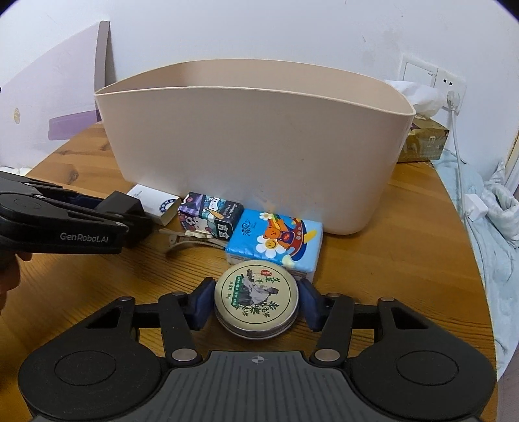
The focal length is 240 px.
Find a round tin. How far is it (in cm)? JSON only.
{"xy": [256, 295], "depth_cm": 12.8}
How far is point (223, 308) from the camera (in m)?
0.122
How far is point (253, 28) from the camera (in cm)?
40.4
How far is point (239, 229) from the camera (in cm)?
18.1
